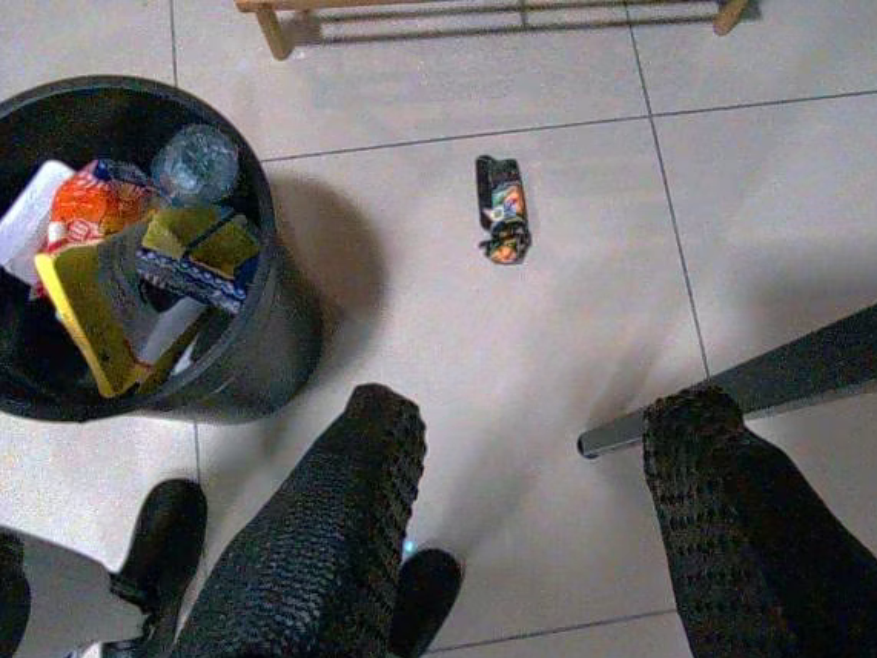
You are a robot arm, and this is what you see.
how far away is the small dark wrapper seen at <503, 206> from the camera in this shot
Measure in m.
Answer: Roughly 0.675 m
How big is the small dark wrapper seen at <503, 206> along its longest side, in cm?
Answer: Roughly 12.1 cm
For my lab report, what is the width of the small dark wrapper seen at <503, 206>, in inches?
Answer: Roughly 2.1 in
